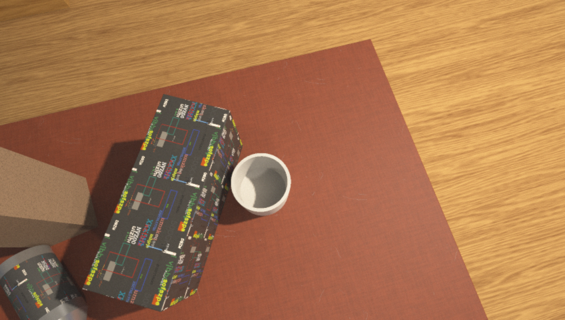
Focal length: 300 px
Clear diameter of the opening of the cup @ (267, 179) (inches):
3
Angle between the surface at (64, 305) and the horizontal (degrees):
53
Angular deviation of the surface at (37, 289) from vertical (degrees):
64
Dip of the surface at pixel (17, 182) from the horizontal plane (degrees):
90
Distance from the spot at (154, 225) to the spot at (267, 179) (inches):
8
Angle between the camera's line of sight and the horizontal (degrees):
74
